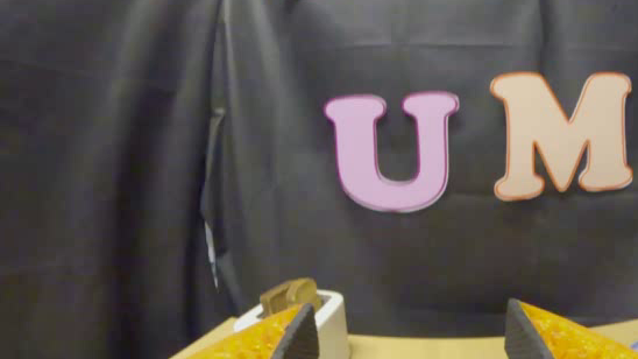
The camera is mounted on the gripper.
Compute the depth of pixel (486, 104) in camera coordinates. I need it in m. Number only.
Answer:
0.719
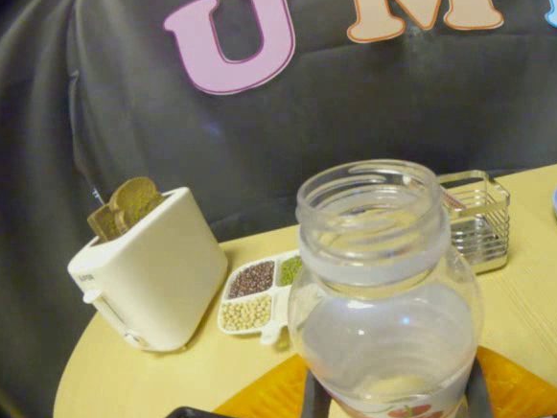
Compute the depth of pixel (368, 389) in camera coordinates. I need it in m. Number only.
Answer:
0.078
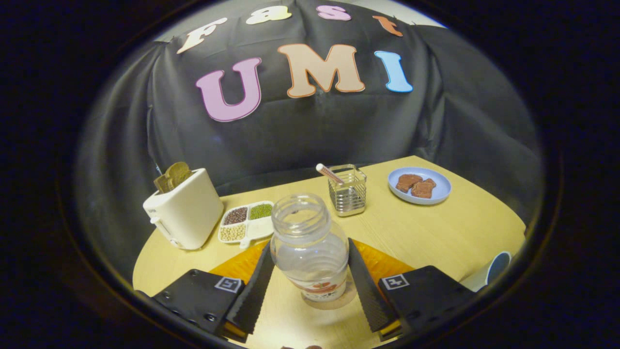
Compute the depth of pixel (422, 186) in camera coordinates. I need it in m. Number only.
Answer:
0.346
